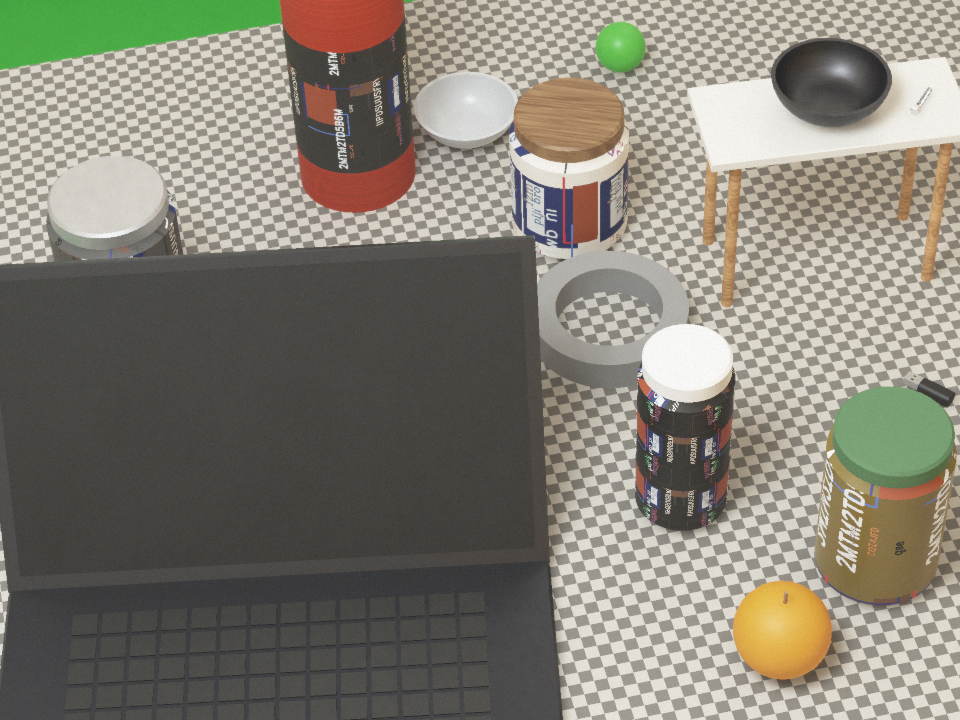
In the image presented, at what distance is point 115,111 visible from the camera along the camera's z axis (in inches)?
73.60

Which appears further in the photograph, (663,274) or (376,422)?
(663,274)

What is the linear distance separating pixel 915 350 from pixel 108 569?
58.1 cm

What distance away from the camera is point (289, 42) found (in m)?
1.69

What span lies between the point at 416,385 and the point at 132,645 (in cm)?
24.4

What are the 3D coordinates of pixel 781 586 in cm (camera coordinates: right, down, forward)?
(18.6, 14.0, 146.4)

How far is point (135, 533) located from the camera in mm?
1524

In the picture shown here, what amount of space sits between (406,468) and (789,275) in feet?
1.20

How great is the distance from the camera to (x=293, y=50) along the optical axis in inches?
66.49

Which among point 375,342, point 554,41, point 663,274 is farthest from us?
point 554,41

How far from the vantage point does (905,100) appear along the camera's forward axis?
1630 mm

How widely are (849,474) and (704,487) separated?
0.387 feet

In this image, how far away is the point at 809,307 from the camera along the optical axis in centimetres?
170.0

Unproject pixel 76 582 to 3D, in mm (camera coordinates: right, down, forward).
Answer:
(-261, 144, 1533)

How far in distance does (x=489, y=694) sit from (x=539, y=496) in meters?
0.14

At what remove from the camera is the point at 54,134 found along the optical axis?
72.95 inches

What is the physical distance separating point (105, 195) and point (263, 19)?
1775 mm

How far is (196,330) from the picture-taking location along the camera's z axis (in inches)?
58.51

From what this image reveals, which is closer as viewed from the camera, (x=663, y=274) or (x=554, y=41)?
(x=663, y=274)

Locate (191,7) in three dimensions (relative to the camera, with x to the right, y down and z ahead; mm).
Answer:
(-409, -500, 3363)

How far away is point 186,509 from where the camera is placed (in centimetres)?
152.0

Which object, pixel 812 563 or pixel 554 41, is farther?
pixel 554 41

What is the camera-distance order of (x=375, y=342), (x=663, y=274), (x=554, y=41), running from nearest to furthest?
(x=375, y=342)
(x=663, y=274)
(x=554, y=41)
